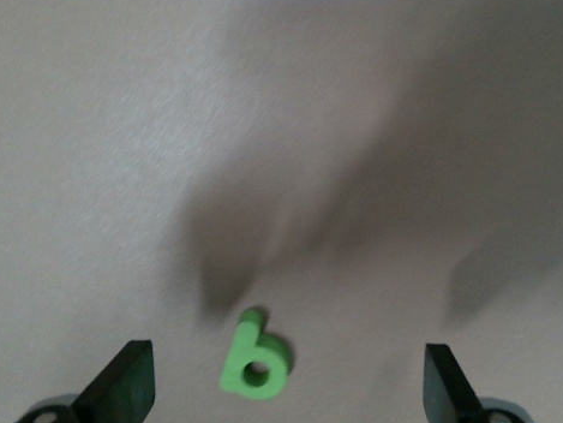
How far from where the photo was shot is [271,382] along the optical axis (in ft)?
0.59

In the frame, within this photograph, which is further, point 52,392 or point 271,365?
point 52,392

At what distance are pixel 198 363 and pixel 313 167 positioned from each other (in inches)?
3.65

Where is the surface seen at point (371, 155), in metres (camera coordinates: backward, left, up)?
(-0.156, -0.031, 0.019)

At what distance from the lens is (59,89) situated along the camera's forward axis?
6.38 inches

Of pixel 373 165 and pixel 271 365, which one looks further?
pixel 271 365

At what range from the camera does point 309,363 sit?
0.19 meters

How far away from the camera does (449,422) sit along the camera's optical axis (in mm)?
118

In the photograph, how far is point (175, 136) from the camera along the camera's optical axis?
162 millimetres

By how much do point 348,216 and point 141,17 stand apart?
0.10 metres

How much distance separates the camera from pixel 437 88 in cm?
14.7

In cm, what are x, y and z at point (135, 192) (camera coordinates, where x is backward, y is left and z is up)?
(-17.1, 5.2, 0.7)

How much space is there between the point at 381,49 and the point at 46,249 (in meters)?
0.14

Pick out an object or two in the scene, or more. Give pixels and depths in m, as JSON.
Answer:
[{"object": "stem", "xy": [255, 359], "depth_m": 0.178}]

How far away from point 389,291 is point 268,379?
5.7 cm

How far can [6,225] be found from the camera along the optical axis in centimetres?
18.1

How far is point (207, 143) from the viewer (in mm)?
162

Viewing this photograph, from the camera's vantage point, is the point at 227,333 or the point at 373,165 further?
the point at 227,333
